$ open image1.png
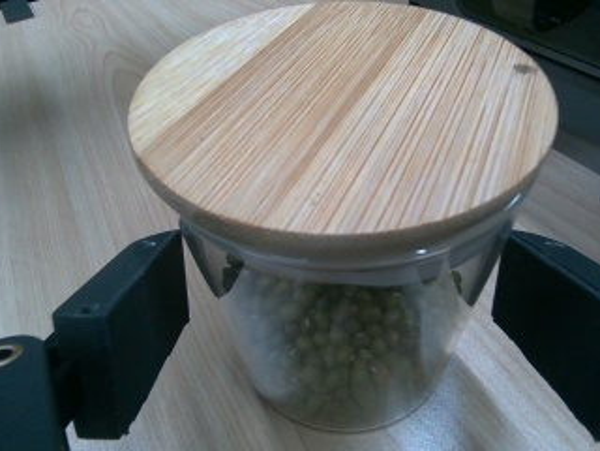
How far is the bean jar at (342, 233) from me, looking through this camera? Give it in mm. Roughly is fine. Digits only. 49
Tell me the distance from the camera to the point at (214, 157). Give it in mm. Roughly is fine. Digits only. 60
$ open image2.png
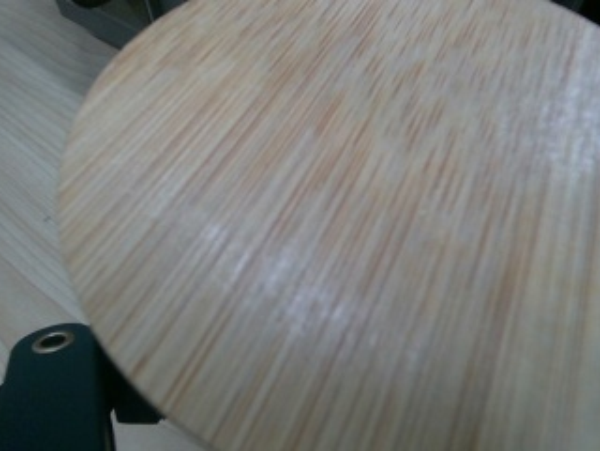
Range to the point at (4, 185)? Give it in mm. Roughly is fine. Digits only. 195
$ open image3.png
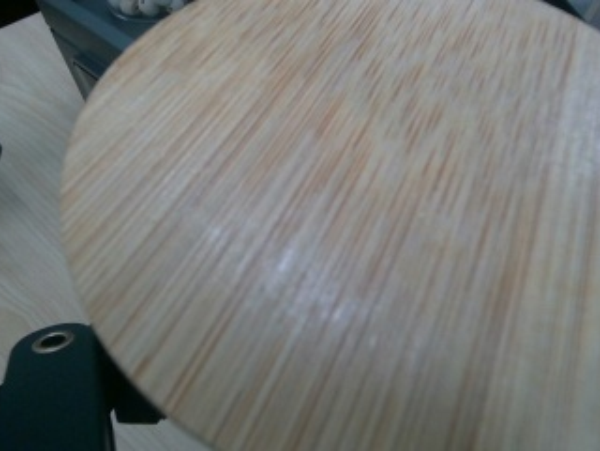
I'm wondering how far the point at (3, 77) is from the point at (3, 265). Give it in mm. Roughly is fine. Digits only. 221
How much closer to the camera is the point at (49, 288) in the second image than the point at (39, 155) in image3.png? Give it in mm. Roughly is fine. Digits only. 180
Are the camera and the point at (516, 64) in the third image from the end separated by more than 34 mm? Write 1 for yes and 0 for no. 1
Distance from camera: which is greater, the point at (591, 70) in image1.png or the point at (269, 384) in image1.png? point at (591, 70) in image1.png
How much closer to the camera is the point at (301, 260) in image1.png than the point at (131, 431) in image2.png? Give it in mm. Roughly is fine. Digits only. 81
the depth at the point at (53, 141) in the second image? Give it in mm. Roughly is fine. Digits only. 211
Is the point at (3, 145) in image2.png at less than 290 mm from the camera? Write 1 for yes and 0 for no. 1
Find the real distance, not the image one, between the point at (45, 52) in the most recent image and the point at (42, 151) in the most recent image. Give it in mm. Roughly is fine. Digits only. 145
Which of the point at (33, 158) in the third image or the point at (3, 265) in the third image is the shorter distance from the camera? point at (3, 265) in the third image
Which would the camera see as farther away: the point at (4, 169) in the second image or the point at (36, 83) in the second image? point at (36, 83) in the second image
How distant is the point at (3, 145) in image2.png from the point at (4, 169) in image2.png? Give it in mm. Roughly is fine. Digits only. 19
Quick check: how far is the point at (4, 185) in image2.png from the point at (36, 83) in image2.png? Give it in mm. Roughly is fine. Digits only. 81
